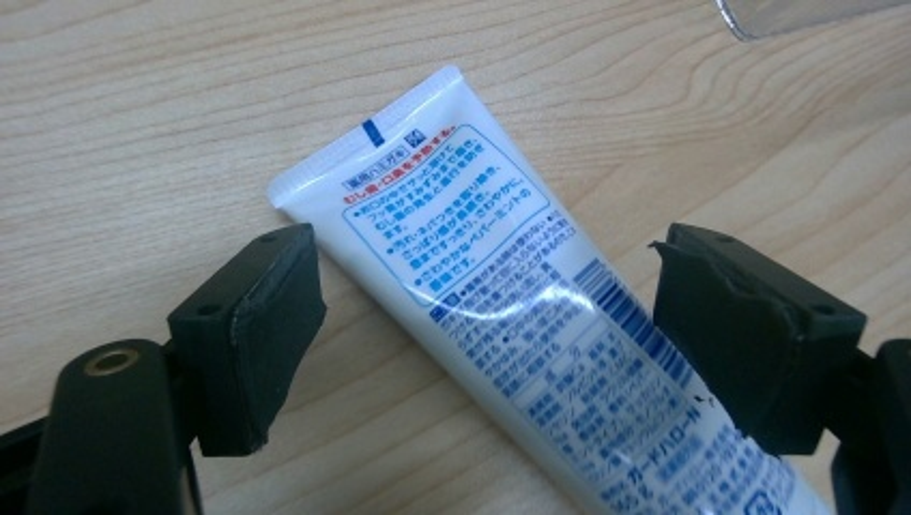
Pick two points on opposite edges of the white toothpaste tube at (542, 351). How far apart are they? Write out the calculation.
Physical span: about 4.4 cm
Opposite edges: (481, 404), (624, 284)
Span in the image = sqrt((624 - 481)^2 + (404 - 284)^2) = 187 px
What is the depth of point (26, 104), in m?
0.115
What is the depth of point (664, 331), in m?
0.099
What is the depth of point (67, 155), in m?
0.114
